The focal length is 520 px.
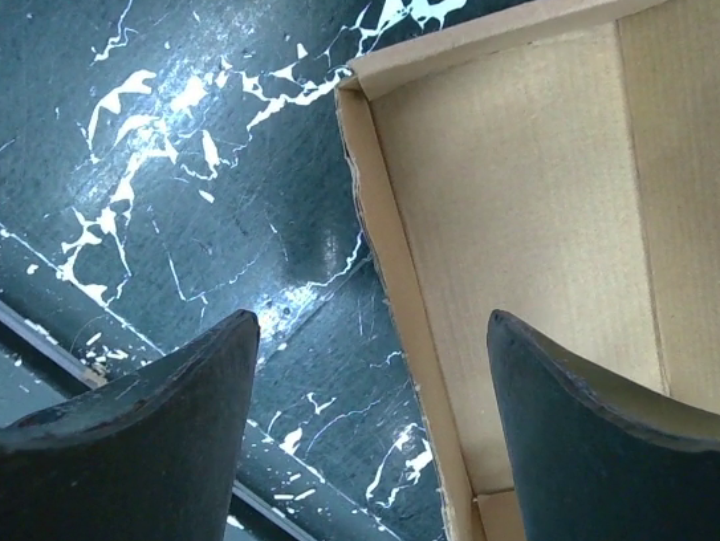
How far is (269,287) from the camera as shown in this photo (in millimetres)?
203

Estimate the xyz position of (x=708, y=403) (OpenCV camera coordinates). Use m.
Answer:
(0.125, 0.048, 0.180)

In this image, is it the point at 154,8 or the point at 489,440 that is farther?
the point at 489,440

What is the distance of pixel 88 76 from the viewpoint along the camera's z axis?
18.3 centimetres

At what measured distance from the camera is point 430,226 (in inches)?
7.44

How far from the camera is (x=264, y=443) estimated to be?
243 millimetres

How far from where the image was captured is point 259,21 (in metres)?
0.174

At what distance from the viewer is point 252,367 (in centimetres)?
14.4

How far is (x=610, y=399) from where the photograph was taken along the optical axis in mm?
82

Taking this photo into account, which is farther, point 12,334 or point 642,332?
point 12,334

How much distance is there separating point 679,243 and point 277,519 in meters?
0.211

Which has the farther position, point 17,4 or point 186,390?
point 17,4

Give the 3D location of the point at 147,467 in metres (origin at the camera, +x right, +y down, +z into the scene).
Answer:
(-0.032, 0.030, 0.080)

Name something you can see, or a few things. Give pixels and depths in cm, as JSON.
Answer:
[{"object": "paper box", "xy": [548, 187], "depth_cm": 18.2}]

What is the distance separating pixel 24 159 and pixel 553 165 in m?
0.192

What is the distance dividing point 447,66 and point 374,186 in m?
0.049

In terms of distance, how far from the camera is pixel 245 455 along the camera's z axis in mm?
247

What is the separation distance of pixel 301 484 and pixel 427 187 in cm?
15.5
